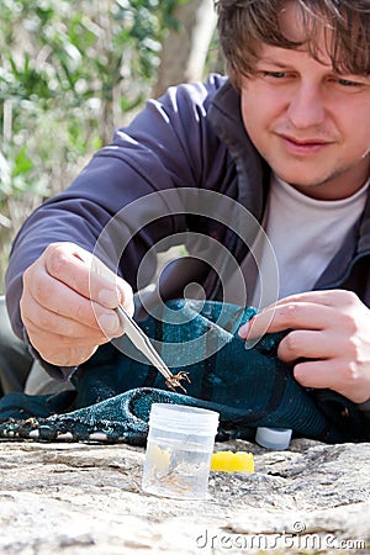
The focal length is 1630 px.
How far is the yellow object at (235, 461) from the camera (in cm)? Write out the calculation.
Opposite edges: (211, 462), (254, 462)
Actual size ≈ 3.2 cm
Size in pixels = 254 − 211 = 43 px
Distance = focal length × actual size ÷ size in pixels = 1630 × 3.2 ÷ 43 = 121.3 cm
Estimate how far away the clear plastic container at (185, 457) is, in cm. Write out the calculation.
Opposite edges: (187, 406), (172, 498)
Actual size ≈ 6.6 cm
Size in pixels = √((187 − 172)² + (498 − 406)²) = 93 px
Distance = focal length × actual size ÷ size in pixels = 1630 × 6.6 ÷ 93 = 115.7 cm
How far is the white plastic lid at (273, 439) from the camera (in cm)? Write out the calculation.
Opposite edges: (255, 438), (291, 441)
Actual size ≈ 3.0 cm
Size in pixels = √((291 − 255)² + (441 − 438)²) = 36 px
Distance = focal length × actual size ÷ size in pixels = 1630 × 3.0 ÷ 36 = 135.8 cm
